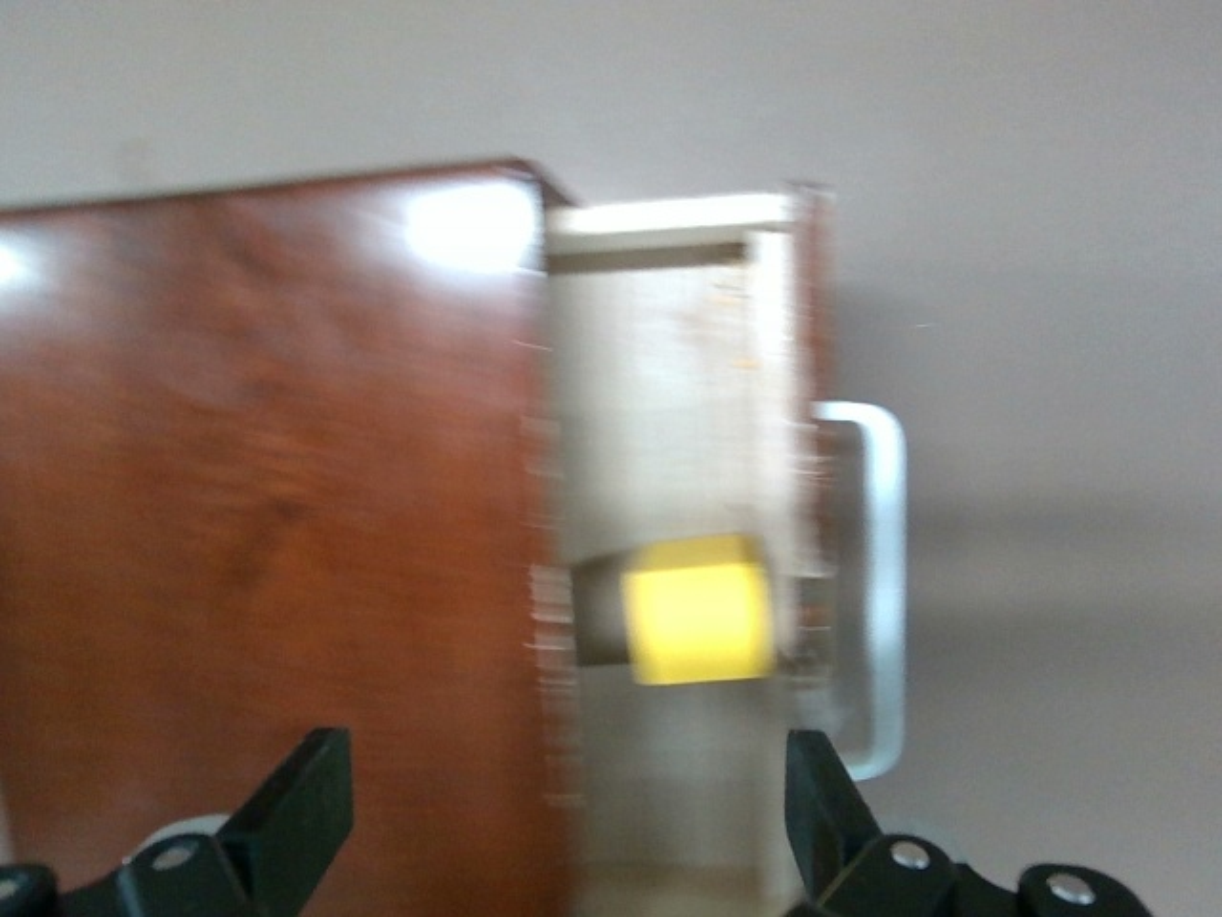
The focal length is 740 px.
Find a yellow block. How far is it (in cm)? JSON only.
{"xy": [697, 610], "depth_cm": 29.2}
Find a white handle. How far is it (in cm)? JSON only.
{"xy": [884, 497], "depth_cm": 44.3}
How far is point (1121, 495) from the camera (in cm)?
42.5
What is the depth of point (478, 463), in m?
0.262
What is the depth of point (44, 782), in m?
0.315
